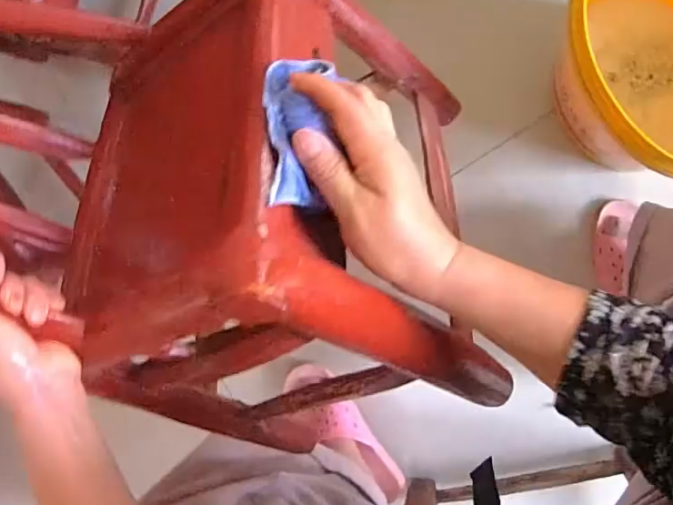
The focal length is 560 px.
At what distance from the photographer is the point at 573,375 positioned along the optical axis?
304 mm

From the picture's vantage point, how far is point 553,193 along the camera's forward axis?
0.748 metres

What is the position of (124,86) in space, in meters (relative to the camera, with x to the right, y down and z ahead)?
(-0.213, -0.170, 0.521)

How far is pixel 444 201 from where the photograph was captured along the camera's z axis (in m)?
0.520

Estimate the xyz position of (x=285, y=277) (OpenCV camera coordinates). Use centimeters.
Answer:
(-2.6, 1.3, 28.4)

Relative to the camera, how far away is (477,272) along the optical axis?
0.317 meters

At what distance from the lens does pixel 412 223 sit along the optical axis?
12.16 inches

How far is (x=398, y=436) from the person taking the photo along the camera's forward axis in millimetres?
789

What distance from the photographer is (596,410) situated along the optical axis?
0.993 ft

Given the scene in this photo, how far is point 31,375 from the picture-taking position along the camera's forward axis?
0.316 m

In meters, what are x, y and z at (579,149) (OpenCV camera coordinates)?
(0.323, -0.137, 0.688)

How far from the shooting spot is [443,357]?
387 millimetres
